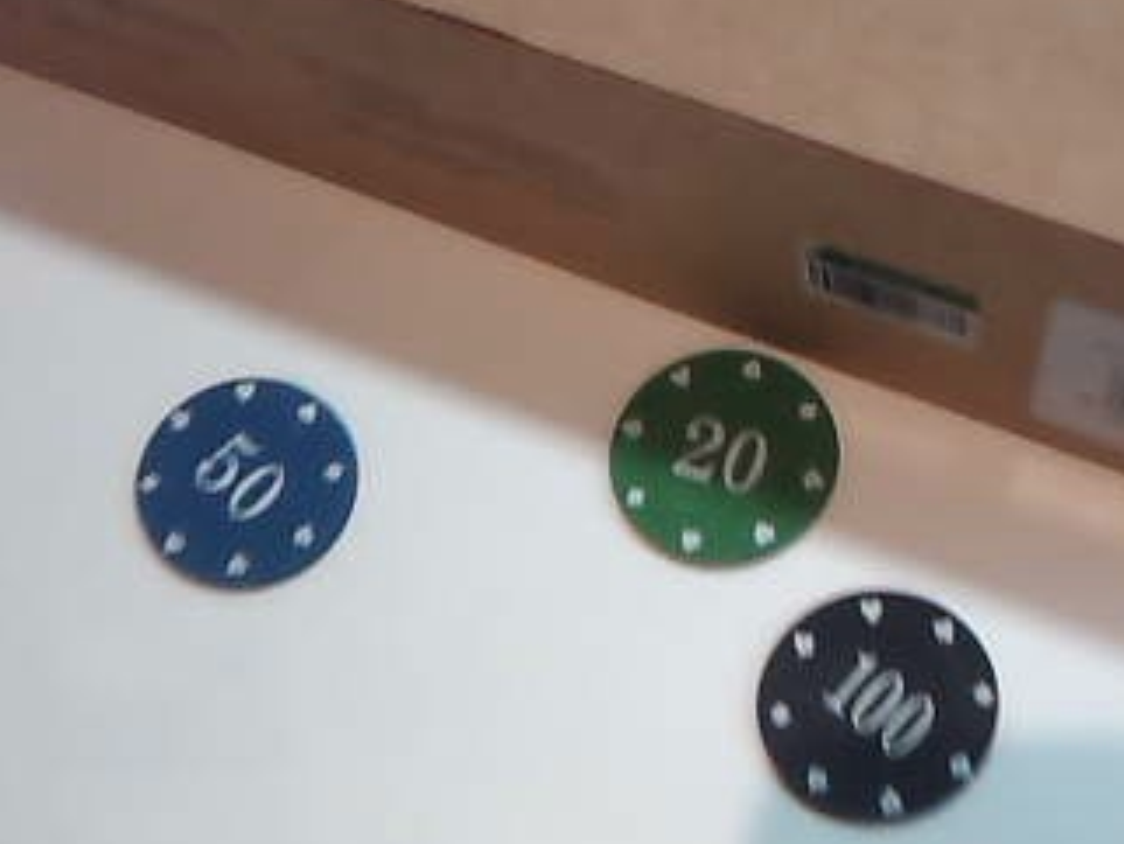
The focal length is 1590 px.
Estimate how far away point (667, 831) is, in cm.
25.5
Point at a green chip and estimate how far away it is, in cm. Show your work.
Location: (726, 443)
Edge pixels: (645, 536), (803, 378)
Size in pixels = √((803 − 645)² + (536 − 378)²) = 223 px
Actual size ≈ 3.8 cm
Distance from the camera = focal length × actual size / size in pixels = 1590 × 3.8 / 223 = 27.1 cm
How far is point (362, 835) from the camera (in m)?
0.260
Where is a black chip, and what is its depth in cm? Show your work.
Location: (880, 698)
Edge pixels: (758, 707), (996, 707)
Size in pixels = 996 − 758 = 238 px
Actual size ≈ 3.8 cm
Distance from the camera = focal length × actual size / size in pixels = 1590 × 3.8 / 238 = 25.4 cm
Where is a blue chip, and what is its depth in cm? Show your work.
Location: (250, 471)
Edge pixels: (138, 483), (355, 483)
Size in pixels = 355 − 138 = 217 px
Actual size ≈ 3.8 cm
Distance from the camera = focal length × actual size / size in pixels = 1590 × 3.8 / 217 = 27.8 cm
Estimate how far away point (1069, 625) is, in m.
0.256
